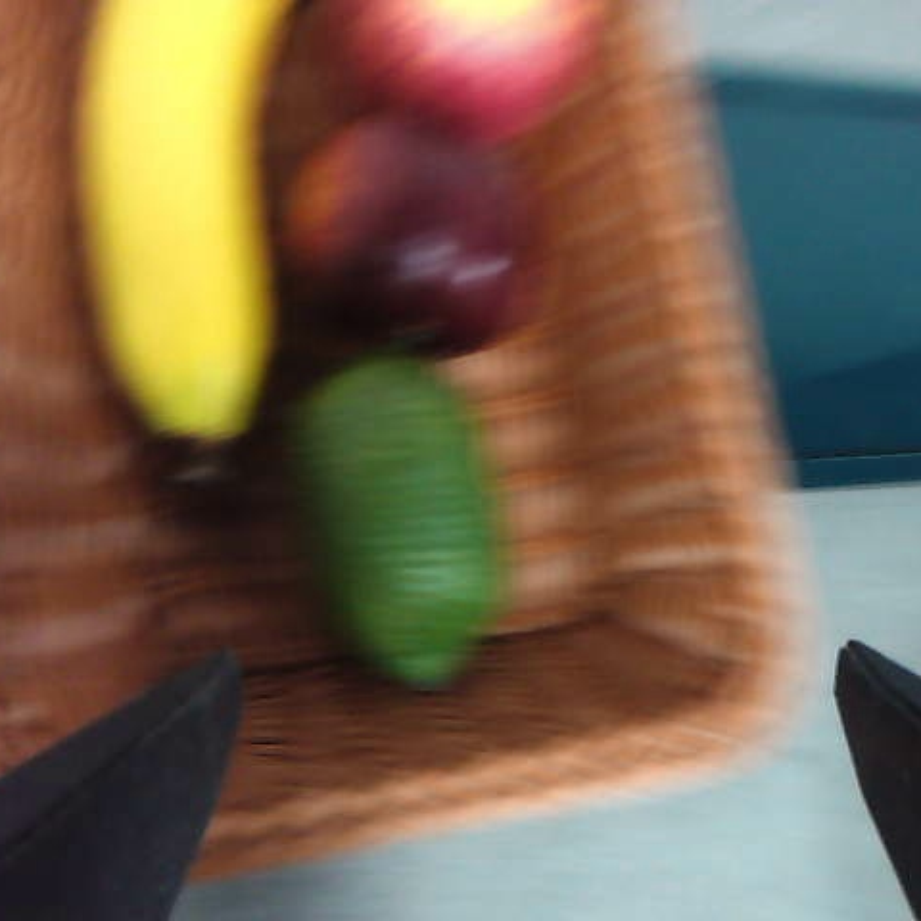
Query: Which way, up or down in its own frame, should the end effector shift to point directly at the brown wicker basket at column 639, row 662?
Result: down
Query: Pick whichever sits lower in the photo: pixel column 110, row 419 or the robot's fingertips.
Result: the robot's fingertips
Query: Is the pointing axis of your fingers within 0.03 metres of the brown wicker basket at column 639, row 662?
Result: no
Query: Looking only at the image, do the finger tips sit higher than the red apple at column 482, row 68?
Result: no
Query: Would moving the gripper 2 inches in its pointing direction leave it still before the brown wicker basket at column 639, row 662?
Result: yes
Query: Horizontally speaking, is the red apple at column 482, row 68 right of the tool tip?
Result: no
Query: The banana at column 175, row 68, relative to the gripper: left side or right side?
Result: left
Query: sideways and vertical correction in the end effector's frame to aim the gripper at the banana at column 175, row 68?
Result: 9 centimetres left, then 9 centimetres up
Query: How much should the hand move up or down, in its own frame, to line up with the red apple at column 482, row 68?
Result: 9 centimetres up
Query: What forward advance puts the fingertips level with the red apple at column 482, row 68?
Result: 15 centimetres
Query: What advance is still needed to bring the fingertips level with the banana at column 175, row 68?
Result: 14 centimetres
